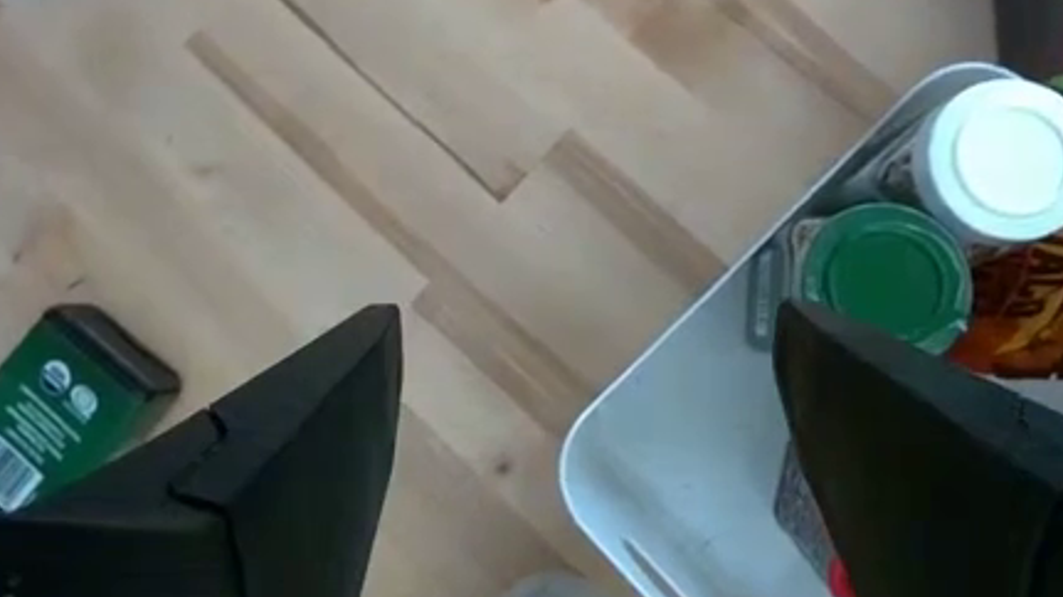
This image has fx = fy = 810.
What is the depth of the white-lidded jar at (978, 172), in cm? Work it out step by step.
Real size ≈ 4.2 cm
Edges: (930, 115), (1034, 240)
Size in pixels = √((1034 − 930)² + (240 − 115)²) = 163 px
Distance = focal length × real size / size in pixels = 810 × 4.2 / 163 = 20.9 cm
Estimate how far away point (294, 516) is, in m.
0.069
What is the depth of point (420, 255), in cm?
33.8
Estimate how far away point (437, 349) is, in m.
0.333
